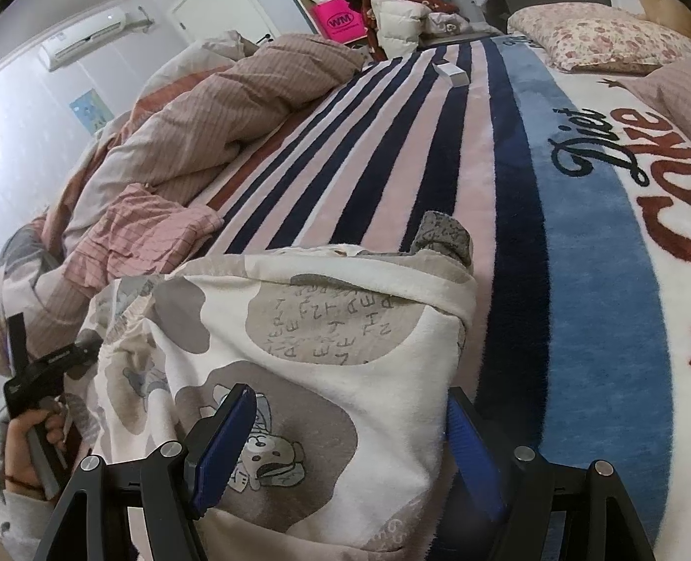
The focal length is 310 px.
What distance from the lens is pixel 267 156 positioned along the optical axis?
0.51 meters

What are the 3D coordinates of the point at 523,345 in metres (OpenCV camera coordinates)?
(0.083, 0.028, 0.122)

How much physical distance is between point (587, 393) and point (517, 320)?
5.1 cm

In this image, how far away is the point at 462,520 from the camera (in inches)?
3.34

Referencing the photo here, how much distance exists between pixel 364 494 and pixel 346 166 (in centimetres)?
31.2

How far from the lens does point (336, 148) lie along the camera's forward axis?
382mm

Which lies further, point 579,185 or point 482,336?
point 579,185

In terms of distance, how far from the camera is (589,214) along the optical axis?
14.4 centimetres

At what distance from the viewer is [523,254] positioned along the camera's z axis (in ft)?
0.50

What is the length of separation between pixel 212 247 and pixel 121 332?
0.16 meters

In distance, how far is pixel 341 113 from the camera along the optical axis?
1.658 ft

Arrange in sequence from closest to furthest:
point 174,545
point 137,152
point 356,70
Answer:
point 174,545 → point 137,152 → point 356,70

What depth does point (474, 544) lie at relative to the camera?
7.5 centimetres

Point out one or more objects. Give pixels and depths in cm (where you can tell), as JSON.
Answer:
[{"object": "flowered pillow", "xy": [594, 38]}, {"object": "pink garment", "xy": [148, 231], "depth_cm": 42.6}, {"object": "pants", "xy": [331, 350], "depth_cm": 13.0}, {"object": "blanket", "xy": [599, 320], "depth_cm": 10.7}, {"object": "duvet", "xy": [232, 117], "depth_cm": 51.0}]

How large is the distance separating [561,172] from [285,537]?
27.7cm

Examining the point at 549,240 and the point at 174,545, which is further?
the point at 549,240

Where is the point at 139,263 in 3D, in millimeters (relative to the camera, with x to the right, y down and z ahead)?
(-296, -32, 369)

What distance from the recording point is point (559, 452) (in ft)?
0.28
